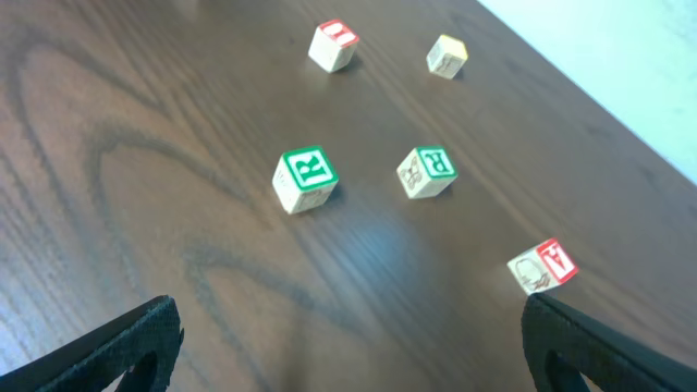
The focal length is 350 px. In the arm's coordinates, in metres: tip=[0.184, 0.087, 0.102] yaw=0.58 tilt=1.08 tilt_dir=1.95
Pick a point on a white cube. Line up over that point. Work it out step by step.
White cube: at (334, 39)
Spot straight below the gripper: (268, 379)
Error right in the picture ≈ 0.017 m
Error up in the picture ≈ 0.259 m
Picture right, in the arm's axes = (cos(yaw), sin(yaw)) = (cos(0.58), sin(0.58)) = (0.836, 0.548)
Picture up, in the arm's axes = (-sin(yaw), cos(yaw)) = (-0.548, 0.836)
Move = error right × picture right + error up × picture up = 0.017 × (0.836, 0.548) + 0.259 × (-0.548, 0.836) = (-0.128, 0.226) m
New position = tip + move = (0.184, 0.087) + (-0.128, 0.226) = (0.056, 0.313) m
Length of the move = √((-0.128)² + 0.226²) = 0.260 m
Lined up already (within 0.02 m)? 0.260 ≥ 0.02, so no
